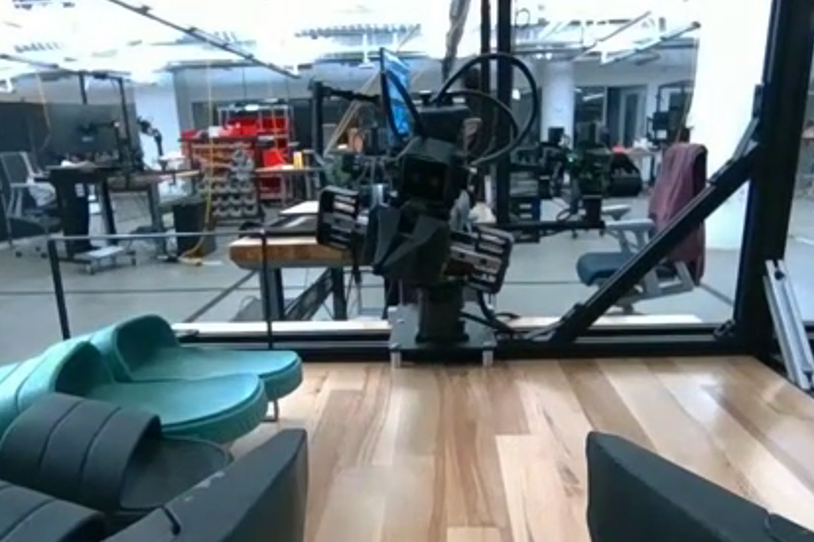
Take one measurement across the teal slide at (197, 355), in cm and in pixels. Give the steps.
Real span ≈ 16.7 cm
Edges: (93, 343), (300, 367)
Apparent span = √((300 − 93)² + (367 − 343)²) = 208 px
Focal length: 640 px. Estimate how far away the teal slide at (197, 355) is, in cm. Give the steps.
Depth = focal length × real span ÷ apparent span = 640 × 16.7 ÷ 208 = 51.4 cm
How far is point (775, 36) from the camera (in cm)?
62.6
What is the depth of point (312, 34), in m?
4.48
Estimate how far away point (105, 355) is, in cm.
51.3
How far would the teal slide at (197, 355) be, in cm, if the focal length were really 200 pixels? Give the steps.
Depth = focal length × real span ÷ apparent span = 200 × 16.7 ÷ 208 = 16.1 cm
